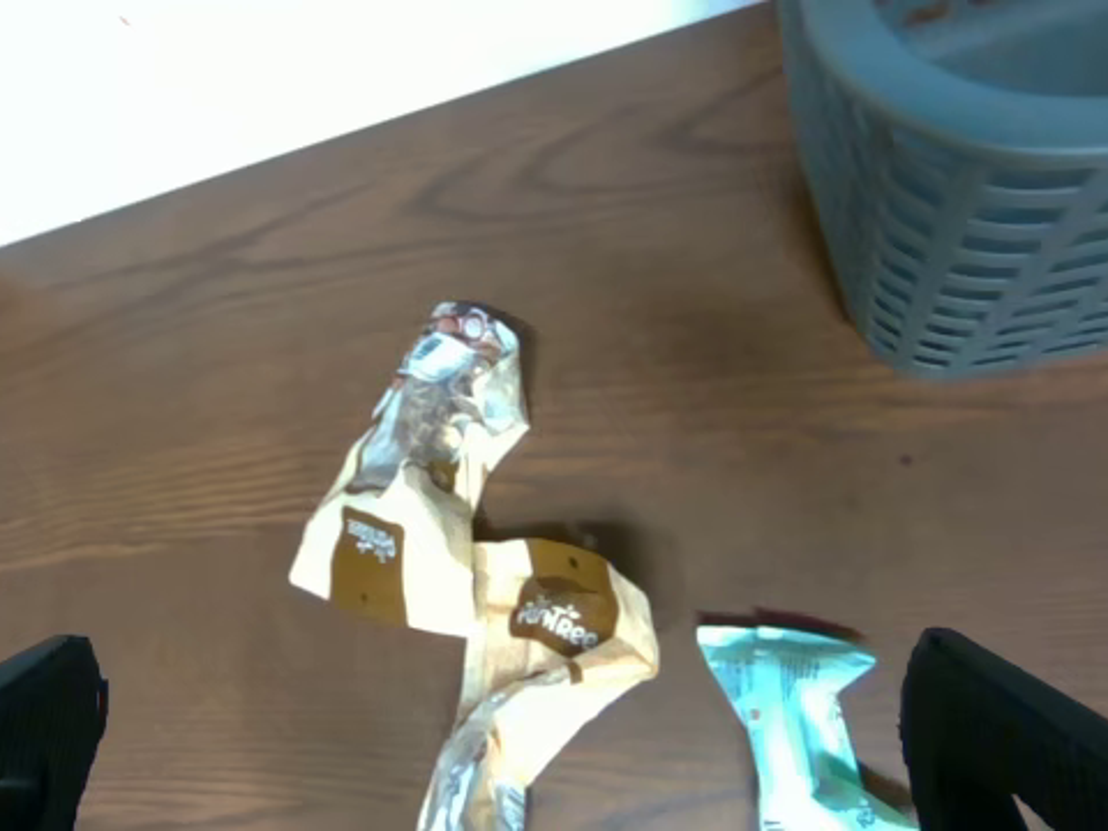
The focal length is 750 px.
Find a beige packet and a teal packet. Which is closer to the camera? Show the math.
Beige packet: pixel (382, 564), depth ≈ 46.7 cm
Teal packet: pixel (785, 670), depth ≈ 37.2 cm
Compare the depths: 37.2 < 46.7
Answer: teal packet
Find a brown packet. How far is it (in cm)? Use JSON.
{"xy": [559, 645], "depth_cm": 40.9}
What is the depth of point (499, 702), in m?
0.395
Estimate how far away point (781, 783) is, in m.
0.353
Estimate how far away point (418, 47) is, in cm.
58.8
